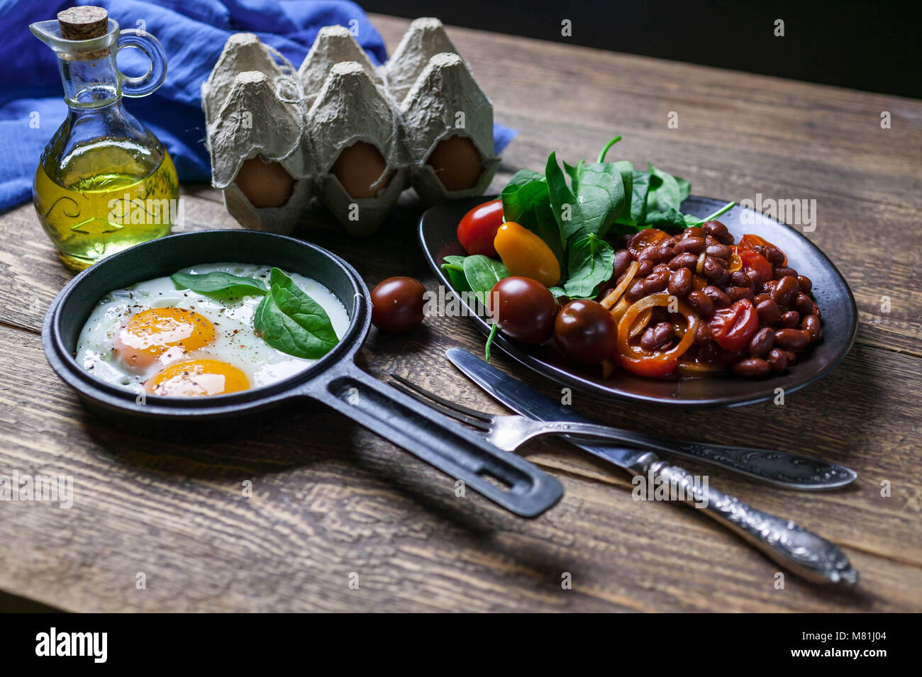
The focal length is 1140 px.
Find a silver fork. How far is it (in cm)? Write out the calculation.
Pixel: (697, 451)
Edge pixels: (391, 381), (852, 480)
Apparent size = √((852 − 391)² + (480 − 381)²) = 472 px
Physical size ≈ 20.9 cm
Depth = focal length × physical size ÷ apparent size = 1140 × 20.9 ÷ 472 = 50.5 cm
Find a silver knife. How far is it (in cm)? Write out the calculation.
Pixel: (694, 492)
Edge pixels: (445, 354), (854, 580)
Apparent size = √((854 − 445)² + (580 − 354)²) = 467 px
Physical size ≈ 19.5 cm
Depth = focal length × physical size ÷ apparent size = 1140 × 19.5 ÷ 467 = 47.6 cm
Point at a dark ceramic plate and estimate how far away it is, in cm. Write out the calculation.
Pixel: (685, 388)
Edge pixels: (438, 277), (854, 332)
Apparent size = √((854 − 438)² + (332 − 277)²) = 420 px
Physical size ≈ 20.1 cm
Depth = focal length × physical size ÷ apparent size = 1140 × 20.1 ÷ 420 = 54.6 cm
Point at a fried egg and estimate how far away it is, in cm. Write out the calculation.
Pixel: (191, 337)
Edge pixels: (76, 347), (347, 325)
Apparent size = √((347 − 76)² + (347 − 325)²) = 272 px
Physical size ≈ 12.8 cm
Depth = focal length × physical size ÷ apparent size = 1140 × 12.8 ÷ 272 = 53.6 cm
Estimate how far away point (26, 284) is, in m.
0.60
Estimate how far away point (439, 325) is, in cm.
59.8
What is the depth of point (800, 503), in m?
0.49
